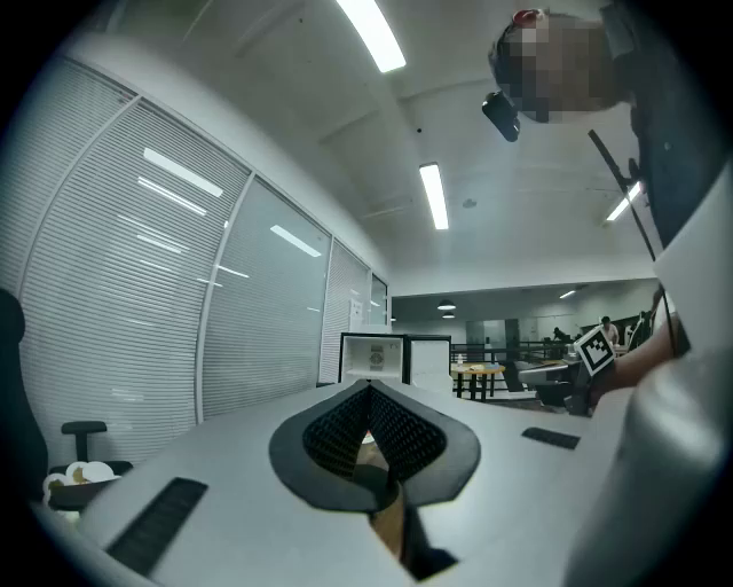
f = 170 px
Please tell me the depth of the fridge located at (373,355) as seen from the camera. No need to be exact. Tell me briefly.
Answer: Roughly 1.2m from the viewpoint.
